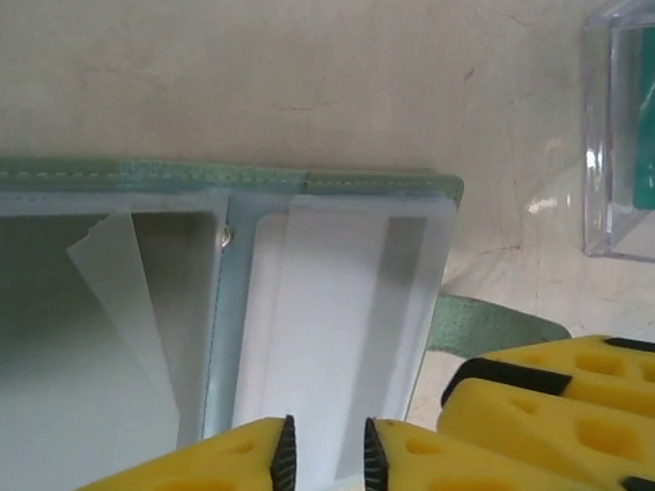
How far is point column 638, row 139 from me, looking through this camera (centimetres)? 21.9 cm.
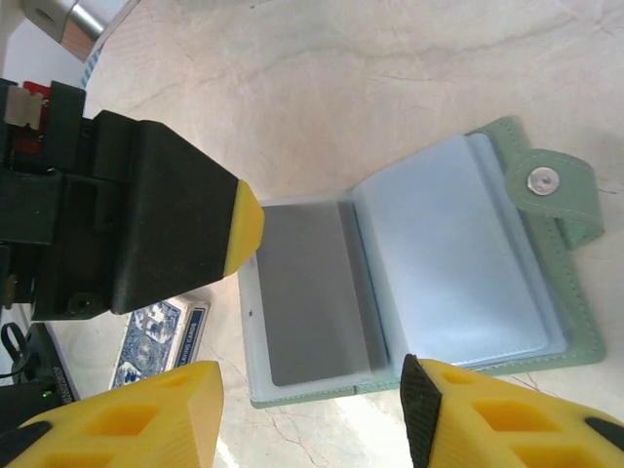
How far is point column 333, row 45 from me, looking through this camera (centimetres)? 23.8 cm.
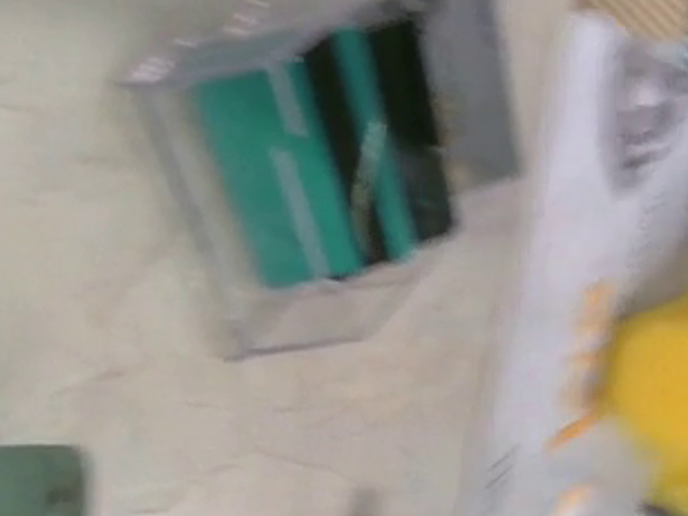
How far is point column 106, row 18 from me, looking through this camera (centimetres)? 25.0 cm.
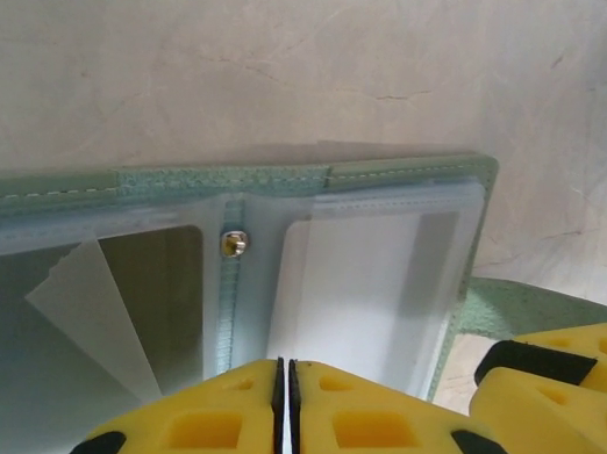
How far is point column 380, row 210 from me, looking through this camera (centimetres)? 11.2 cm.
